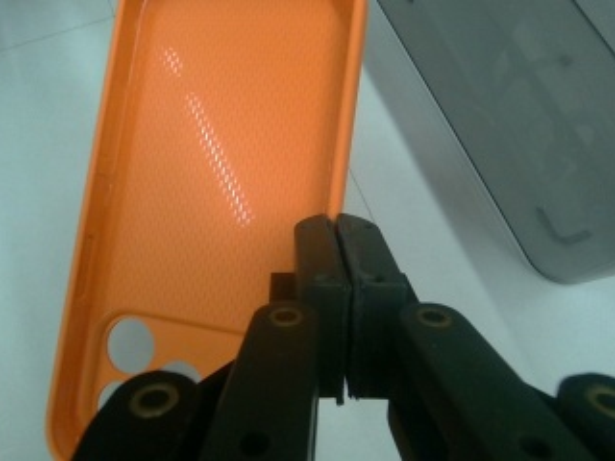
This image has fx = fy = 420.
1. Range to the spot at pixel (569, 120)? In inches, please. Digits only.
6.0
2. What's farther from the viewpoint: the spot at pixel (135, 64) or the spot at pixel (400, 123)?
spot at pixel (400, 123)
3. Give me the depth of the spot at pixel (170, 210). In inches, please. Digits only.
4.7
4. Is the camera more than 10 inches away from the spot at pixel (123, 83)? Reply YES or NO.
NO
